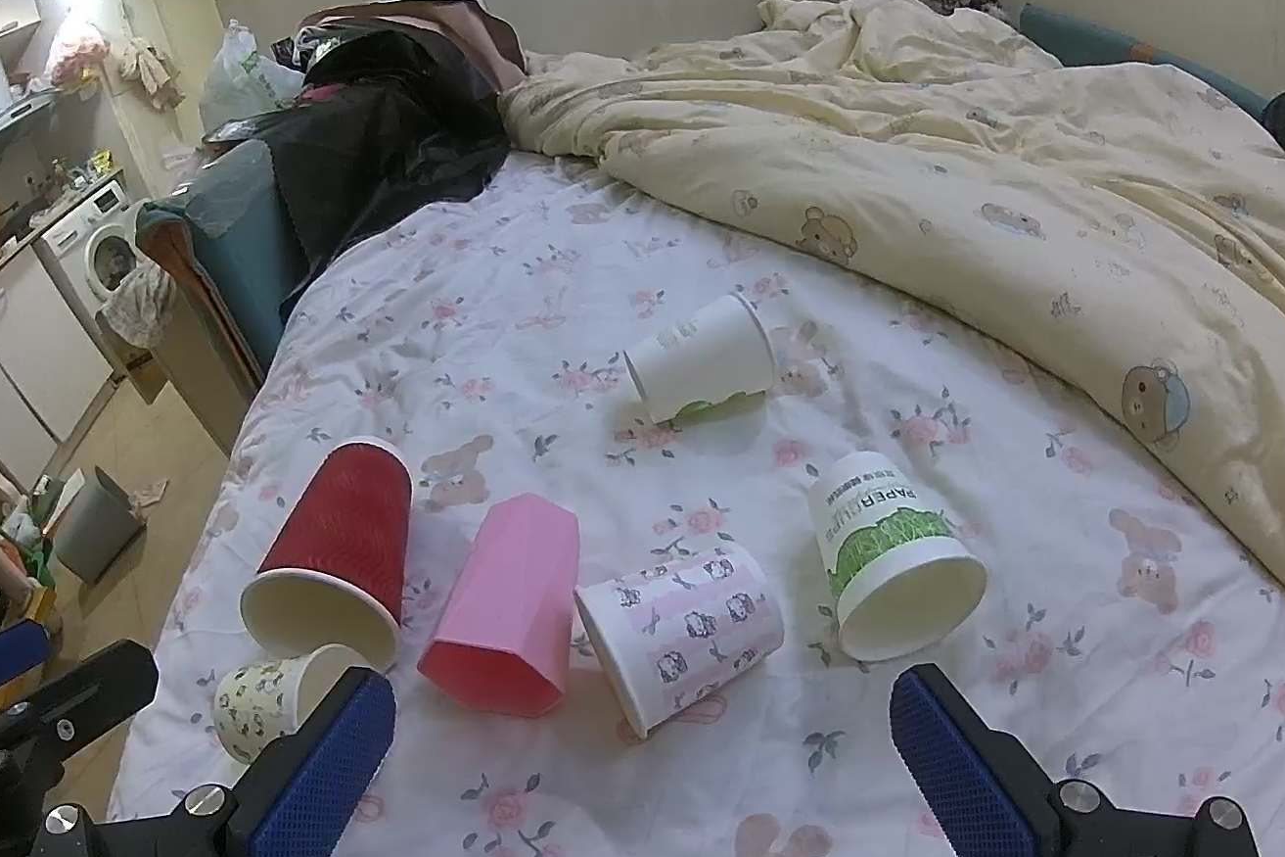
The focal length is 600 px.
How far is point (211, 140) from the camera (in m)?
0.575
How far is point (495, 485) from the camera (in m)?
0.369
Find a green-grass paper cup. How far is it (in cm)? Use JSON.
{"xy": [894, 554], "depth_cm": 22.8}
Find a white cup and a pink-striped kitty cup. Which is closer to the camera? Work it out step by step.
White cup: pixel (703, 358), depth: about 35.1 cm
Pink-striped kitty cup: pixel (683, 633), depth: about 22.3 cm
Compare the depths: 22.3 < 35.1
Closer: pink-striped kitty cup
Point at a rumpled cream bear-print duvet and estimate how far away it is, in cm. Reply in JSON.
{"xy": [1060, 221], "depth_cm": 35.7}
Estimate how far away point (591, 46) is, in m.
1.149
